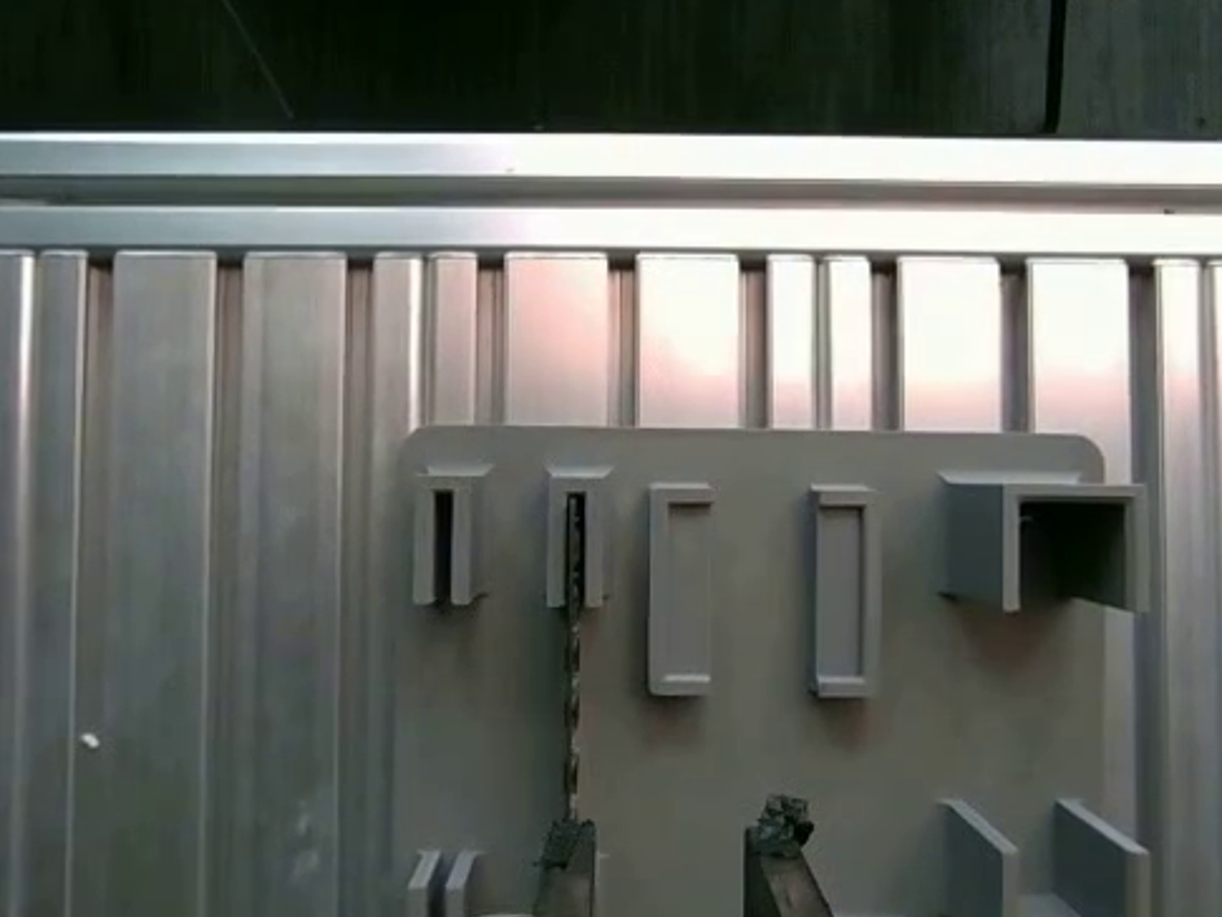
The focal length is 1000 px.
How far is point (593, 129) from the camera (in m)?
1.133
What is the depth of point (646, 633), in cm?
29.1
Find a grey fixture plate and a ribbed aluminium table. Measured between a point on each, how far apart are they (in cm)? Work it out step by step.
Grey fixture plate: at (903, 769), depth ≈ 29.2 cm
Ribbed aluminium table: at (99, 646), depth ≈ 29.7 cm
Difference in the image plane ≈ 24.1 cm
Depth difference = 29.7 − 29.2 = 0.5 cm
Distance = √(difference in the image plane² + depth difference²) = √(24.1² + 0.5²) = 24.1 cm
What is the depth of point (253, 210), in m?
0.302
